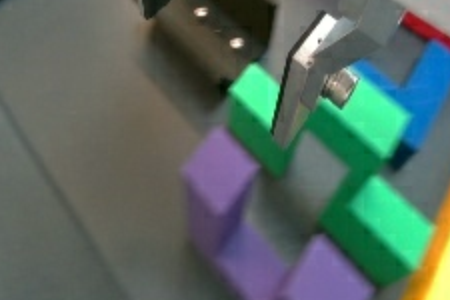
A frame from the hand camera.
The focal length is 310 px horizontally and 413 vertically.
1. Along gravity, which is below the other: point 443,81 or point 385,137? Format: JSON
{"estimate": "point 443,81"}
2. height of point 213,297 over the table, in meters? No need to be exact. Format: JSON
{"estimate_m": 0.00}
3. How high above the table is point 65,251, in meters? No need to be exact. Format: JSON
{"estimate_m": 0.02}
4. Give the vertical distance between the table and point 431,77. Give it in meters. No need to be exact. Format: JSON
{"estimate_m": 0.03}
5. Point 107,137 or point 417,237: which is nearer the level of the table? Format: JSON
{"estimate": "point 107,137"}
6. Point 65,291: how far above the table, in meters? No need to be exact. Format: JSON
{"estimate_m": 0.03}
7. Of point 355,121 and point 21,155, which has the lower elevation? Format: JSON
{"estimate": "point 21,155"}
